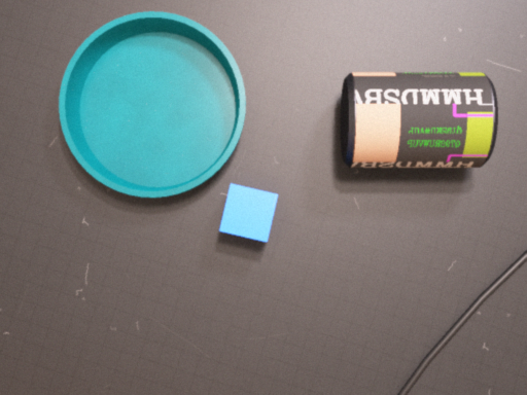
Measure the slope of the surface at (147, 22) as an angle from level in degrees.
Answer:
about 82 degrees
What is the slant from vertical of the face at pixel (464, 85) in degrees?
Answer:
about 54 degrees
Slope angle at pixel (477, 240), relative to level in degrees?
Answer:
about 0 degrees
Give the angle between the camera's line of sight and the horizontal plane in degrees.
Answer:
about 88 degrees
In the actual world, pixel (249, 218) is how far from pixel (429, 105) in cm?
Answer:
about 16.1cm
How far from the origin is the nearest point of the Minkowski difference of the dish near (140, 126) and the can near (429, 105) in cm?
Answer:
about 7.8cm
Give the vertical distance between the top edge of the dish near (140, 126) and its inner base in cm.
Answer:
about 2.7cm
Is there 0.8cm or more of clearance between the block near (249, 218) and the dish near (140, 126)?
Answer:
yes
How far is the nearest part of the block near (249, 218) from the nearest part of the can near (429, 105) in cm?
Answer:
about 5.8cm
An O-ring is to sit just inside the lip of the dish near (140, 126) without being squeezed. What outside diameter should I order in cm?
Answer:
about 14.0cm
